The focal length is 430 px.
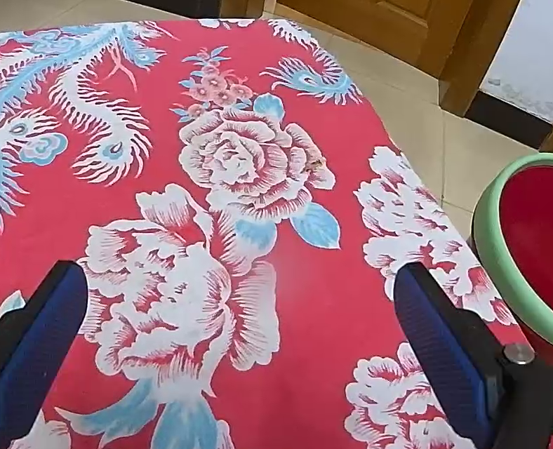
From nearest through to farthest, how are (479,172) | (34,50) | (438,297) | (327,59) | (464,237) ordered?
(438,297) → (34,50) → (327,59) → (464,237) → (479,172)

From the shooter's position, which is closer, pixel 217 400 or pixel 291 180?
pixel 217 400

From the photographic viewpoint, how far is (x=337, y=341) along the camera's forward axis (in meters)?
0.242

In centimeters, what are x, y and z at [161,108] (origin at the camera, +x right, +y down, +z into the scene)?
(-9.3, -9.3, 33.2)

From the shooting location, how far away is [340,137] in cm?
35.5

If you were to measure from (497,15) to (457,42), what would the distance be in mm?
284

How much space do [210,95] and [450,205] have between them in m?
0.967

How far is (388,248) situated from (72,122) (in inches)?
9.92

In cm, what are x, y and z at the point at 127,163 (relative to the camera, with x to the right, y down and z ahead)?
(-10.4, -4.1, 28.8)

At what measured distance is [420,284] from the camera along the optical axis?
0.105m

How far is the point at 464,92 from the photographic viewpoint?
1.372 meters

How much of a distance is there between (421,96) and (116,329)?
1485 mm

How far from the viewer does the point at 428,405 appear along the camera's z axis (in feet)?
0.741

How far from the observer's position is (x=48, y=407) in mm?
181

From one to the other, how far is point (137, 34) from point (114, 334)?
317 millimetres

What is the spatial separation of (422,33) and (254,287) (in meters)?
1.560

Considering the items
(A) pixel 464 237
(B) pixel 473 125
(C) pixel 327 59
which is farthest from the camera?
(B) pixel 473 125

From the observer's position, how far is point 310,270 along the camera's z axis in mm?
268

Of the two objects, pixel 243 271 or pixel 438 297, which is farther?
pixel 243 271

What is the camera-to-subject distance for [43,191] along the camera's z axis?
0.841 feet

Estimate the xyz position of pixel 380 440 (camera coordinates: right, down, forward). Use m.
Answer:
(0.057, 0.118, 0.209)

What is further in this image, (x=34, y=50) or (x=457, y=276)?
(x=34, y=50)

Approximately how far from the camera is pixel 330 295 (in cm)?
26.0
